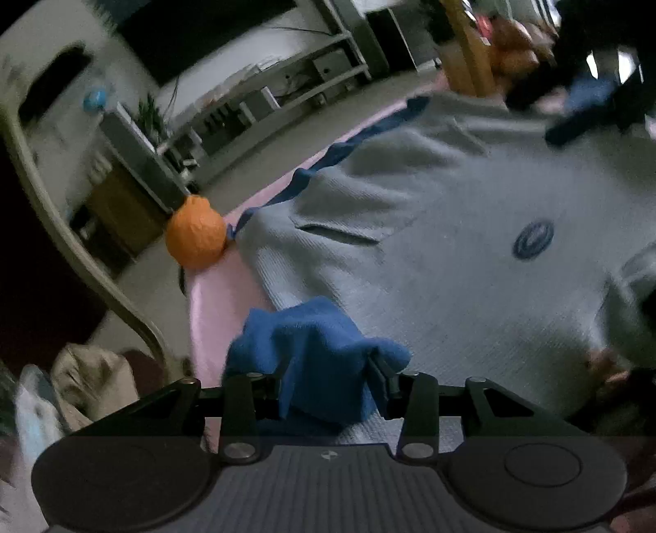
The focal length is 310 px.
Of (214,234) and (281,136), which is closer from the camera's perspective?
(214,234)

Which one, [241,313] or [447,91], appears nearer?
[241,313]

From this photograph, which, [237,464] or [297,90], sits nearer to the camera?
[237,464]

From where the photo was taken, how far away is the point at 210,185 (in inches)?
79.18

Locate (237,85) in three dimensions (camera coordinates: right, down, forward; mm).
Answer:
(-650, -1409, 1691)

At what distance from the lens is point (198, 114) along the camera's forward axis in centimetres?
169.4

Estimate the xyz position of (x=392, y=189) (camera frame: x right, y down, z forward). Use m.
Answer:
(0.070, -0.115, 0.333)

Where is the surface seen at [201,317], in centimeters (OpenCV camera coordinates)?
(-16.5, 3.5, 36.2)

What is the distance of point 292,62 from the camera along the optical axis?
5.790 feet

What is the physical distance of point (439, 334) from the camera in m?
0.208

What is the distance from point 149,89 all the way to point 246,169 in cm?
102.4

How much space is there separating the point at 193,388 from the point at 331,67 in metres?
2.379

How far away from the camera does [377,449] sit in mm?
61

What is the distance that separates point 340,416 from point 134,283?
199.9 cm

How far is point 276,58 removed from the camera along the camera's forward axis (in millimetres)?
1728

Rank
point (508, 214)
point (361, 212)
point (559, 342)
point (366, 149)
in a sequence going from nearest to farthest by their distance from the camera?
1. point (559, 342)
2. point (508, 214)
3. point (361, 212)
4. point (366, 149)

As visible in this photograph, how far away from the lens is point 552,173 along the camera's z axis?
238mm

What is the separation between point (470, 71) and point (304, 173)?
33.2cm

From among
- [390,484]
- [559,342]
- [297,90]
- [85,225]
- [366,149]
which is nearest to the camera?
[390,484]

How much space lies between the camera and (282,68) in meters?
1.779

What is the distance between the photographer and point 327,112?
6.176ft

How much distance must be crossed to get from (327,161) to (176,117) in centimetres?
196.0

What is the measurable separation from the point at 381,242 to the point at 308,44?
232.6 cm
